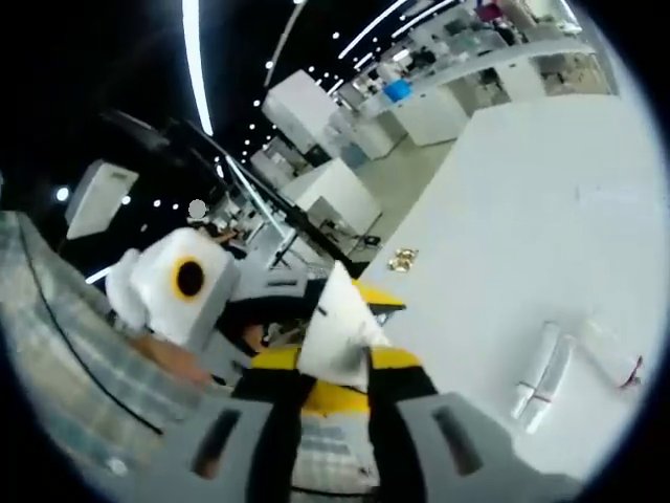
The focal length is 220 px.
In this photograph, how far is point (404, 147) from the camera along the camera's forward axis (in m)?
3.02

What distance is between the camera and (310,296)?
0.482 ft

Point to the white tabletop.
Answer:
[523,210]

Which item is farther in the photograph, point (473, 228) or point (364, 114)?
point (364, 114)

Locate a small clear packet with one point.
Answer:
(612, 356)

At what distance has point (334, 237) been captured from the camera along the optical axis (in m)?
2.32

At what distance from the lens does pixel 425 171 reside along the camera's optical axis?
6.957ft

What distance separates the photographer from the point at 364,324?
0.10 m

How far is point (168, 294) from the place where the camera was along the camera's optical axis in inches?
3.83

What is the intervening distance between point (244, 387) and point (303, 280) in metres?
0.10

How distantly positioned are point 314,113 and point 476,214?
4330 mm

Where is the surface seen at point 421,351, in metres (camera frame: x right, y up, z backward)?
(0.134, -0.158, -0.293)

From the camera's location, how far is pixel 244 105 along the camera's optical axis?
3486mm

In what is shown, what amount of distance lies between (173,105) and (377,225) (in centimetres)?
296.3

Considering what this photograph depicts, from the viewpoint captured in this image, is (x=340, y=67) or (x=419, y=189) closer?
(x=419, y=189)

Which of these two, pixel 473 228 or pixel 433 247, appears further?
pixel 433 247

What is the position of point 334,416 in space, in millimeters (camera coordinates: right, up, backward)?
(0, -288, -298)

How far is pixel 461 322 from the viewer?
0.28m

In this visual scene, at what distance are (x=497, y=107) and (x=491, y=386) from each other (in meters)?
0.97
